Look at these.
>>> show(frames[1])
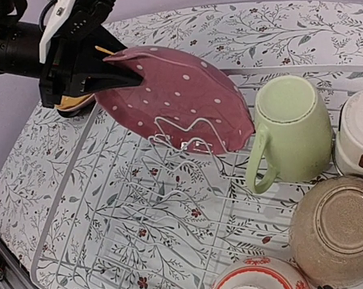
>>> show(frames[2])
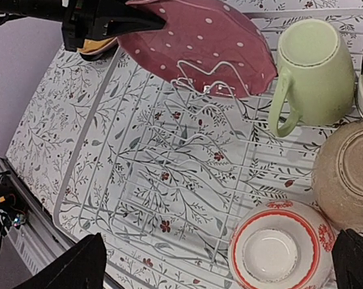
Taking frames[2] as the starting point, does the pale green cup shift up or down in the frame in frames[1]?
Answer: Down
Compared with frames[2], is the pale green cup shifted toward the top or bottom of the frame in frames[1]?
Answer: Bottom
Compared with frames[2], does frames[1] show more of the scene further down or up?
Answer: Up
